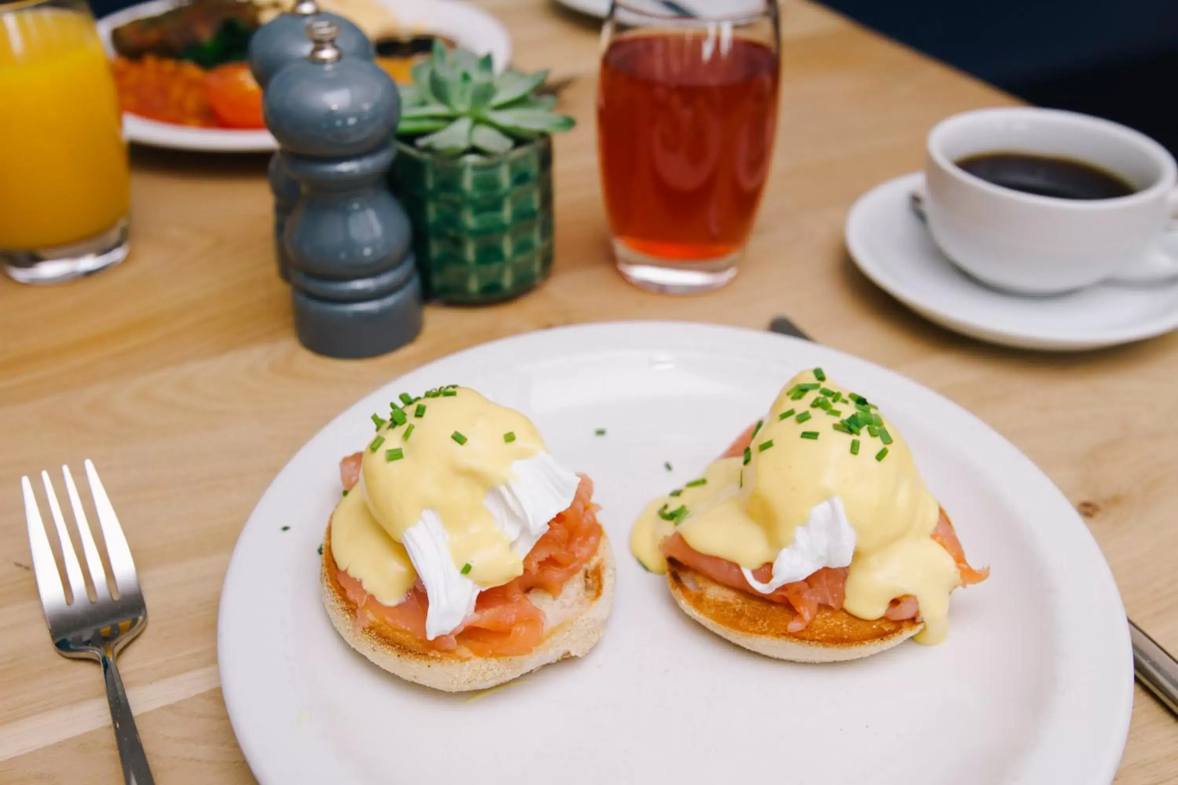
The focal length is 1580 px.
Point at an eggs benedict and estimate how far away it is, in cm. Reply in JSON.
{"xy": [811, 534], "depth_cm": 47.6}
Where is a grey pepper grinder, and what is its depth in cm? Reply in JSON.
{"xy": [343, 204], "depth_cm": 59.0}
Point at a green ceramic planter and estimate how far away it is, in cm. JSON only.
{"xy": [478, 220], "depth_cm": 62.2}
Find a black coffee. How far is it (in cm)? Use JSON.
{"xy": [1046, 177], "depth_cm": 63.5}
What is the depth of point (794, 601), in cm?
48.0
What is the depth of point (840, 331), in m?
0.639
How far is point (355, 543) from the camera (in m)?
0.482
